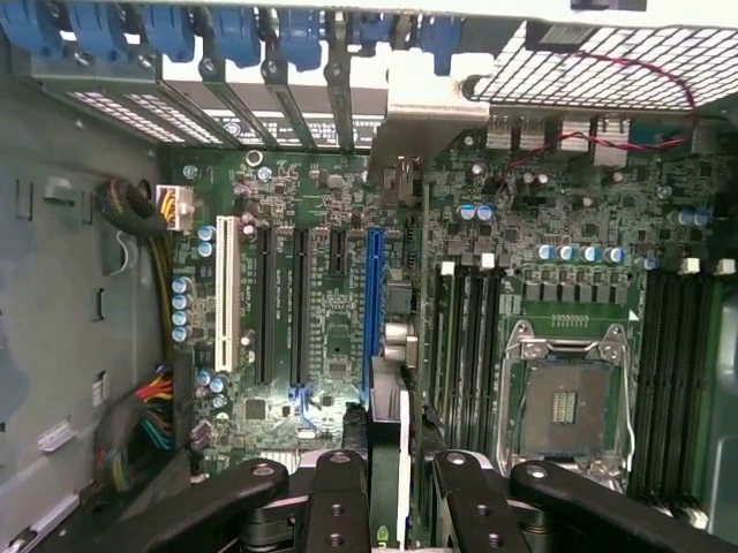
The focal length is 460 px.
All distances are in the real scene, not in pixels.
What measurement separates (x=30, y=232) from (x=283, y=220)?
4.86 inches

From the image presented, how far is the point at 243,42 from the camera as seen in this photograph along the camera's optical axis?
0.134m

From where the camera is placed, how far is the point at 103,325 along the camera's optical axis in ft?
0.679

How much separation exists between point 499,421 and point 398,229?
12.8 centimetres

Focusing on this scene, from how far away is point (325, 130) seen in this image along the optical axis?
0.693 feet

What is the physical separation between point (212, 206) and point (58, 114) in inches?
3.70

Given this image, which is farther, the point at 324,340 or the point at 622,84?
the point at 324,340

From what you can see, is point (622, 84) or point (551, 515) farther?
point (622, 84)

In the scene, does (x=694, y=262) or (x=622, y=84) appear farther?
(x=694, y=262)

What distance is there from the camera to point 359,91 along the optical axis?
15.6 cm

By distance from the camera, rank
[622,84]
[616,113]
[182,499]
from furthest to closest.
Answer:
1. [616,113]
2. [622,84]
3. [182,499]

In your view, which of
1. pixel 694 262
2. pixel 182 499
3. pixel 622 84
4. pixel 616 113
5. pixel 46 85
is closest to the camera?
pixel 182 499

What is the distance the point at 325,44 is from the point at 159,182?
0.154 m

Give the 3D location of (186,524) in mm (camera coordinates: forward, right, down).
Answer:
(79, -32, 43)

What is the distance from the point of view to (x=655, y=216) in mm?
261

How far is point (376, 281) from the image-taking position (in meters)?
0.255

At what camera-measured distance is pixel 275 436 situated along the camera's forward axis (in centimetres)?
26.8

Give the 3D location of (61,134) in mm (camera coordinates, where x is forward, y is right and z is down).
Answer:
(172, -117, -57)

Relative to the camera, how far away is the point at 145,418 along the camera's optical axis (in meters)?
0.222

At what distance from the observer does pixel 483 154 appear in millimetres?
255

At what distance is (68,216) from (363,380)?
16.6cm

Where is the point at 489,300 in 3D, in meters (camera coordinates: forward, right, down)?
(0.261, 0.070, 0.010)

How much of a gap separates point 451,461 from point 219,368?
175mm
